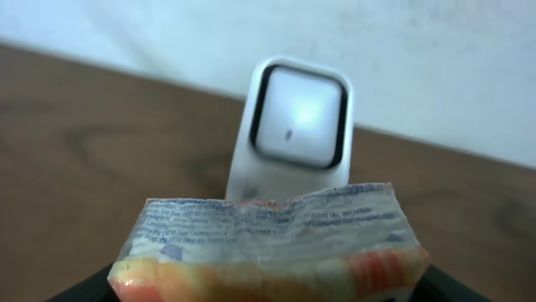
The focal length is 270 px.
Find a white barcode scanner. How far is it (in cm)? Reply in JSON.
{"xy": [293, 149], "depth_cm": 20.0}
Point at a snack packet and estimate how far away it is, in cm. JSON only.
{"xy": [327, 247], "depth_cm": 6.5}
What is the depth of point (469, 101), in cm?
28.3
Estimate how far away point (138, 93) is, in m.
0.289
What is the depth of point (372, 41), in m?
0.246
